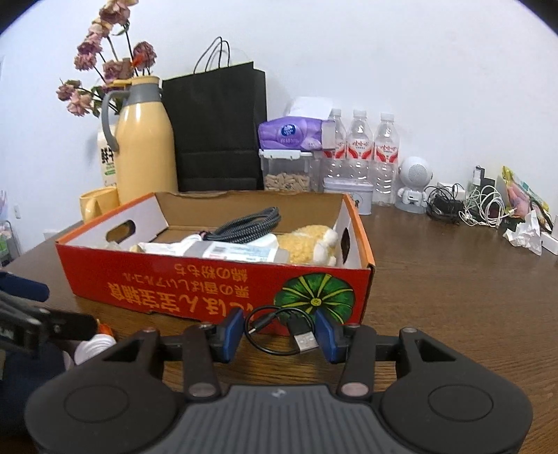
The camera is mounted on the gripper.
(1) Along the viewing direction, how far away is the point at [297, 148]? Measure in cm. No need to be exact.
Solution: 48
